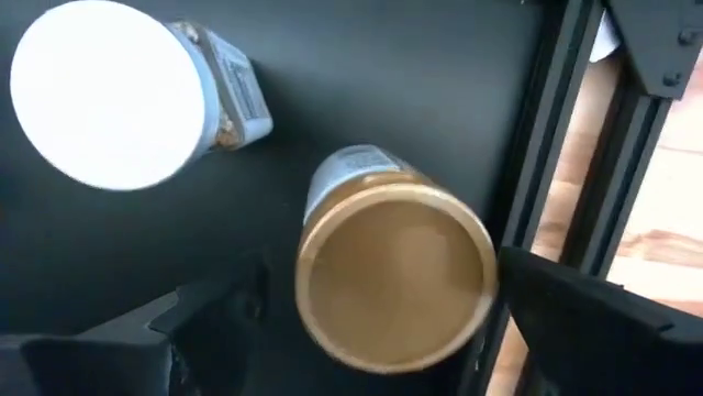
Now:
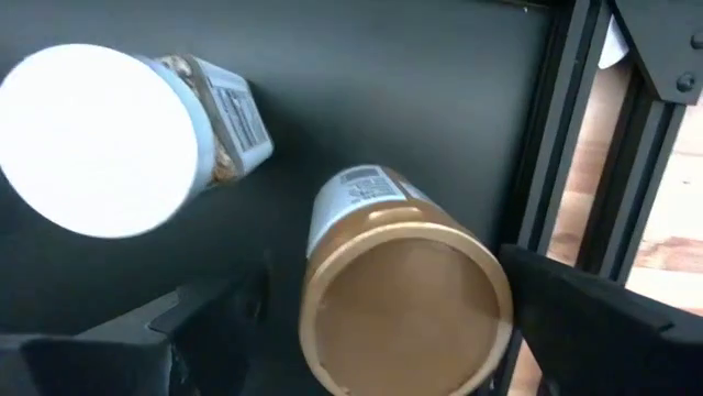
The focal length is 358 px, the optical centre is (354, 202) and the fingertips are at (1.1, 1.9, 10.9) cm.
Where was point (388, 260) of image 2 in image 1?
[379, 221]
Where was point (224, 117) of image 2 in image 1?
[228, 86]
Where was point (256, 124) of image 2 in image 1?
[257, 100]
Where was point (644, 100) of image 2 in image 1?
[632, 94]
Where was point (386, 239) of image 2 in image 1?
[378, 200]
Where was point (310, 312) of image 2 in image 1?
[305, 269]
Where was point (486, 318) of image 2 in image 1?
[468, 288]
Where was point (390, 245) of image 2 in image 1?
[382, 207]
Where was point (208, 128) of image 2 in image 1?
[215, 90]
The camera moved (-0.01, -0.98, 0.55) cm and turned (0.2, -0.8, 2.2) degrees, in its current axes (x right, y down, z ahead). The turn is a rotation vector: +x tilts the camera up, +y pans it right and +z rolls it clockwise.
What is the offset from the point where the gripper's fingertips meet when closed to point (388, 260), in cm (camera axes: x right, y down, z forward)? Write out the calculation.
Same point in image 1: (379, 221)
Lens distortion: small
With the camera's turn undone = (379, 221) rotated by (-0.2, 0.8, -2.2) degrees = (385, 221)
Shift in y = 221 - 260 = -39 px
Pixels from centre = 221 - 202 = 19 px
Depth = (focal length * move down - pixels from centre * move ahead) / shift = (358 * (-0.98) - 19 * 0.55) / (-39) = (-350.84 - 10.45) / (-39) = -361.29 / (-39) = 9.3 cm
Right of the camera = (x - centre x) * depth / focal length = (388 - 354) * 9.3 / 358 = 0.9 cm
Down from the camera = (y - centre y) * depth / focal length = (260 - 202) * 9.3 / 358 = 1.5 cm
Offset = (right, down, depth) - fingertips = (0.9, 1.5, 9.3) - (1.1, 1.9, 10.9) = (-0.2, -0.4, -1.6) cm
Between the fingers? yes
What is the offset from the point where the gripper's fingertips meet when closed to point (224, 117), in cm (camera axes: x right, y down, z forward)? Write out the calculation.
Same point in image 1: (228, 86)
Lens distortion: small
With the camera's turn undone = (228, 86) rotated by (-0.2, 0.8, -2.2) degrees = (229, 93)
Shift in y = 93 - 117 = -24 px
Pixels from centre = 93 - 202 = -109 px
Depth = (focal length * move down - pixels from centre * move ahead) / shift = (358 * (-0.98) - (-109) * 0.55) / (-24) = (-350.84 - (-59.95)) / (-24) = -290.89 / (-24) = 12.1 cm
Right of the camera = (x - centre x) * depth / focal length = (224 - 354) * 12.1 / 358 = -4.4 cm
Down from the camera = (y - centre y) * depth / focal length = (117 - 202) * 12.1 / 358 = -2.9 cm
Offset = (right, down, depth) - fingertips = (-4.4, -2.9, 12.1) - (1.1, 1.9, 10.9) = (-5.5, -4.8, 1.2) cm
Between the fingers? no
